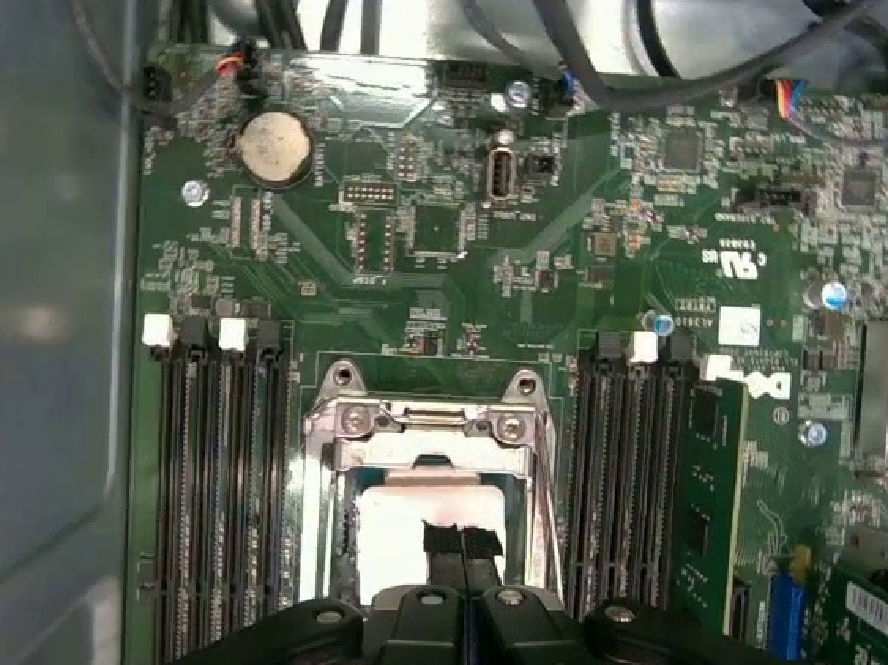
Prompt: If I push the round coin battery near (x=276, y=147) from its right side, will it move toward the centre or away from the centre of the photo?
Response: Away from the centre.

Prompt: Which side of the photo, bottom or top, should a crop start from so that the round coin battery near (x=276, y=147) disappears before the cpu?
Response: Top.

